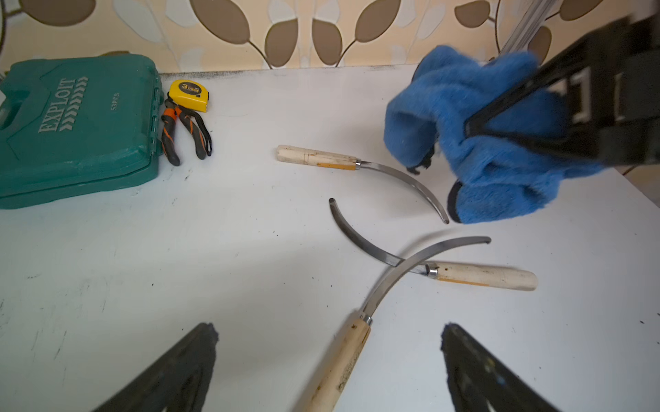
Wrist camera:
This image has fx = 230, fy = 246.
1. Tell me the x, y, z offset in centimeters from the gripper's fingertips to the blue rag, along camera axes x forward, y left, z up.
(9.7, -14.8, 6.7)
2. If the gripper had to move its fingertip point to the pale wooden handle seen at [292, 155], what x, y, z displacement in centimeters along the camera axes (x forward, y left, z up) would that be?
(27.2, 6.0, 12.4)
